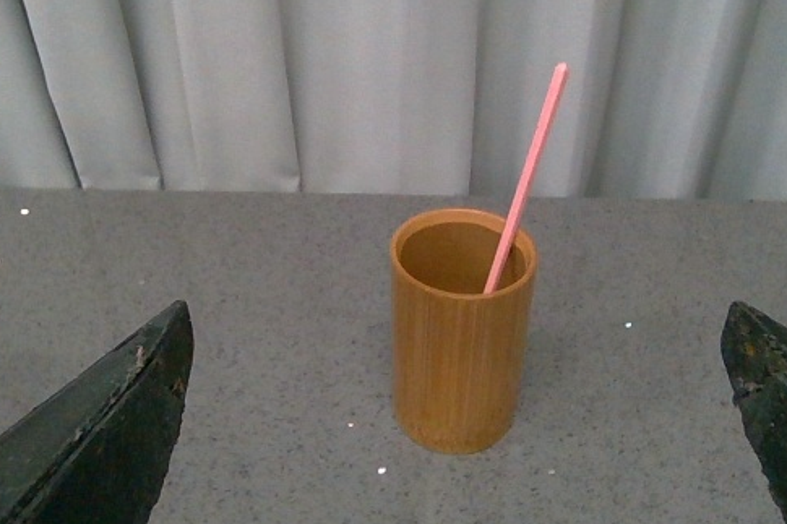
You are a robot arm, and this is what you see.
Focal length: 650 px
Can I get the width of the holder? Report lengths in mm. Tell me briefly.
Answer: About 74 millimeters.
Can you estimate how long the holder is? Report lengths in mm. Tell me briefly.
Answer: Maybe 147 millimeters.
